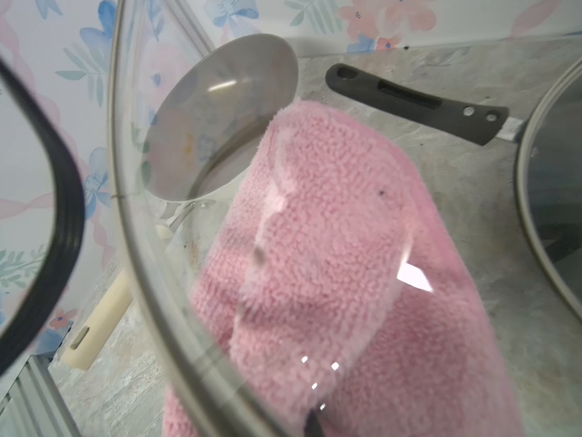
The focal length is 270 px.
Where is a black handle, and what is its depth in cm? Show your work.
Pixel: (469, 121)
Opposite edges: (326, 81), (500, 128)
Size in the image = √((500 - 326)² + (128 - 81)²) = 180 px
Physical size ≈ 16.9 cm
Distance = focal length · physical size / size in the image = 270 · 16.9 / 180 = 25.4 cm
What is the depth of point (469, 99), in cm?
34.9
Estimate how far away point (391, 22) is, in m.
0.422
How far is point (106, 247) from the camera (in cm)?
60.0
